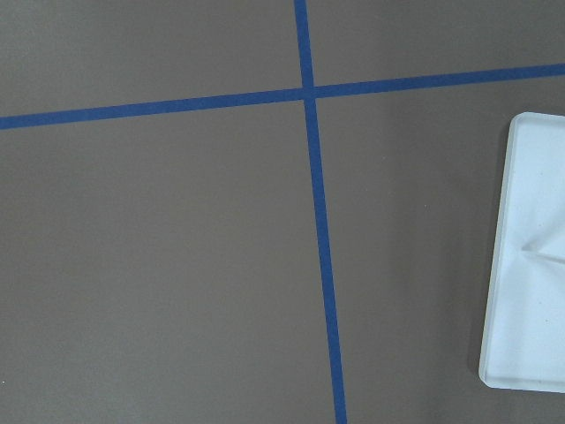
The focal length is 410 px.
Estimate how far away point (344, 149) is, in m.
0.353
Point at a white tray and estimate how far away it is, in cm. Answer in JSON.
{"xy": [523, 353], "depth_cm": 36.7}
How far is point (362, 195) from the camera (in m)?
0.356
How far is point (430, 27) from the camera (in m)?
0.349
